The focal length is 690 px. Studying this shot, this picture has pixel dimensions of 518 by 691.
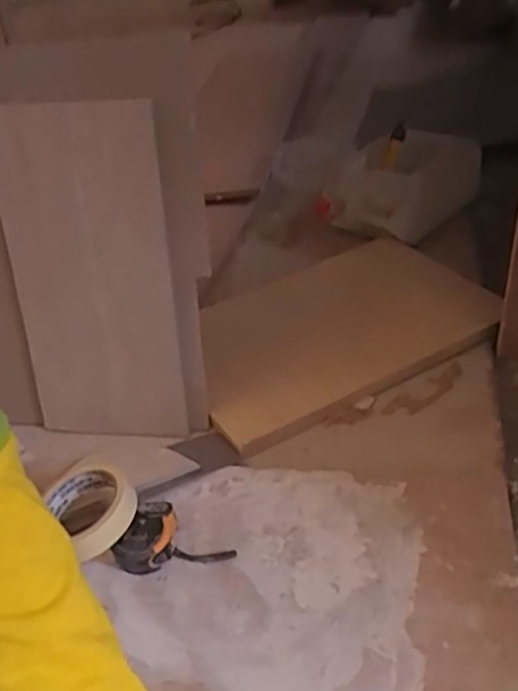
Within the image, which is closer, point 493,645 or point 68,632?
point 68,632

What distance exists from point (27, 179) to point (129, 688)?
1.753 ft

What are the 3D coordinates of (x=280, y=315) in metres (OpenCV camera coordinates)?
(0.031, -0.042, 0.980)

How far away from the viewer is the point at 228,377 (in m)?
0.941

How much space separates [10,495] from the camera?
0.316m

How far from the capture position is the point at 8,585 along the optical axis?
0.298 metres

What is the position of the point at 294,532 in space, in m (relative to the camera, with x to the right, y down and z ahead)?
(0.033, 0.178, 0.646)

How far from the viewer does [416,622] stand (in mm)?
558

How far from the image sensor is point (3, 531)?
30.4cm

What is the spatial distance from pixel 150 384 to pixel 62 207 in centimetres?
20.5

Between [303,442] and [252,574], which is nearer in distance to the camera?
[252,574]

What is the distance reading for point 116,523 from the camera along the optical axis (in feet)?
2.095

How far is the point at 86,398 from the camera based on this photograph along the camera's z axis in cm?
79.0

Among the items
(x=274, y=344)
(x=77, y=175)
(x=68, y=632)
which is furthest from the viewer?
(x=274, y=344)

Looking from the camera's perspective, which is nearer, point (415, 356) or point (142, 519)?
point (142, 519)

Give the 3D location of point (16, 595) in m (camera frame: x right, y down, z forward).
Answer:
(-0.106, 0.110, 0.298)

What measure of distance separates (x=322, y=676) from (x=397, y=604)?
0.091m

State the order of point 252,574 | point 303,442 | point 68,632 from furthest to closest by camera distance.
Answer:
1. point 303,442
2. point 252,574
3. point 68,632

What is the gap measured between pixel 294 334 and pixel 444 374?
20.7cm

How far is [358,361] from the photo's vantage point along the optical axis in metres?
0.858

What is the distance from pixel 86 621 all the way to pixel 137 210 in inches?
17.66

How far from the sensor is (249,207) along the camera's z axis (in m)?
1.265

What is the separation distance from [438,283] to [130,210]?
1.621ft
